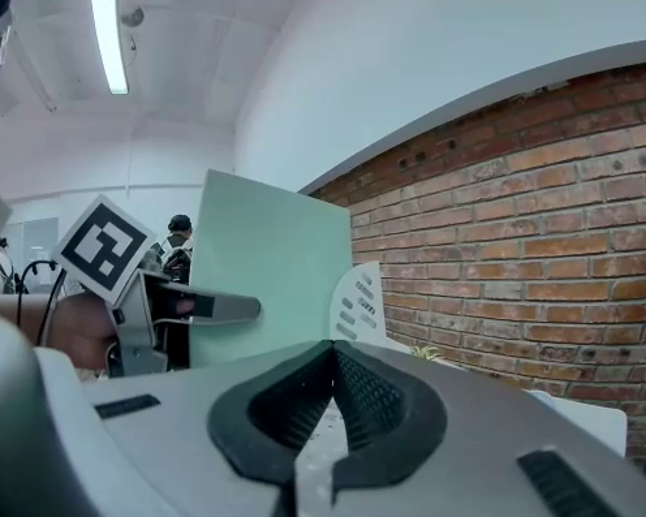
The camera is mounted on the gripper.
The z-distance from the camera to point (379, 285) is 31 centimeters.
Measured point to point, point (345, 190) and point (231, 207) are 79 centimeters apart.
Looking at point (345, 190) and point (516, 279), what sits nearer the lens is point (516, 279).
The distance between the lens and point (231, 207) is 21 centimeters.
